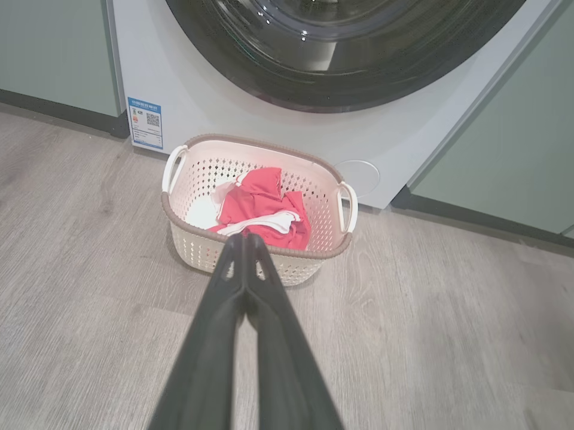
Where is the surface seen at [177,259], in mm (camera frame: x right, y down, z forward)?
(-211, 86, 541)

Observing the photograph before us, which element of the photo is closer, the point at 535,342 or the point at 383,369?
the point at 383,369

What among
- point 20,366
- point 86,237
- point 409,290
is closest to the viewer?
point 20,366

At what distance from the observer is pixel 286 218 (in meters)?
0.531

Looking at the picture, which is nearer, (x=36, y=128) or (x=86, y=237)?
(x=86, y=237)

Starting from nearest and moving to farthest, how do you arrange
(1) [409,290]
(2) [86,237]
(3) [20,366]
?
1. (3) [20,366]
2. (2) [86,237]
3. (1) [409,290]

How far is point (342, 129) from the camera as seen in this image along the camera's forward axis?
592 mm

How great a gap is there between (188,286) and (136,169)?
33.2cm

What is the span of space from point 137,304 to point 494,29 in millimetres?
668

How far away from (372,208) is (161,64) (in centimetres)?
59.6

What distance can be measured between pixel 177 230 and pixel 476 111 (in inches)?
22.32

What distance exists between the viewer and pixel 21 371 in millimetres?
355

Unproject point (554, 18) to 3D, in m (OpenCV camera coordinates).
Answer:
(0.391, -0.287, 0.450)

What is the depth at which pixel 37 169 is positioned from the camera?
0.588 meters

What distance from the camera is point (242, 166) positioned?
611 millimetres

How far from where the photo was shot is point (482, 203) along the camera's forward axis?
732 mm

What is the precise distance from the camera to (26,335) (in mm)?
385

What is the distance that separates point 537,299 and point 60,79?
3.968ft

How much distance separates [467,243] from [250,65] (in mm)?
712

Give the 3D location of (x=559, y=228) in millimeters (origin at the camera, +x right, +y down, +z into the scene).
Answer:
(686, 34, 781)

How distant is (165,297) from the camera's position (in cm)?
48.9

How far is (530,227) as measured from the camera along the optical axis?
2.631 ft

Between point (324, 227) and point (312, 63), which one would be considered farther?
point (324, 227)
